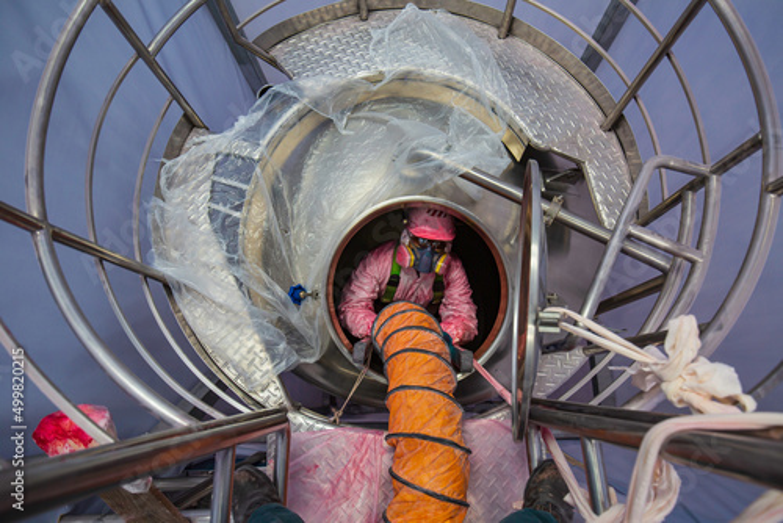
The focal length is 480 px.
Prompt: what is distance of the clear plastic wrap to the camera
1: 3.48 m
2: 1.90 m
3: 6.39 m
Response: 2

Prompt: What distance is the spot at pixel (777, 60) from the camera at?
1: 0.90 m
2: 1.62 m
Response: 2

Prompt: At what distance from the camera does the spot at pixel (494, 75) appear?
1: 1.82 m
2: 2.68 m
3: 3.94 m
Response: 1

Prompt: How far away from the viewer does the spot at pixel (326, 331) sit?
1: 0.90 m
2: 0.20 m
3: 1.89 m
4: 0.43 m
Response: 3

Prompt: Camera distance of the spot at pixel (127, 118)?
1: 20.13 m
2: 9.17 m
3: 1.90 m
4: 4.18 m
Response: 3

Prompt: For the log: distance between the spot at pixel (127, 118) and the clear plastic wrap at (317, 185)?
1: 1.82 m
2: 0.80 m
3: 1.20 m
Response: 2

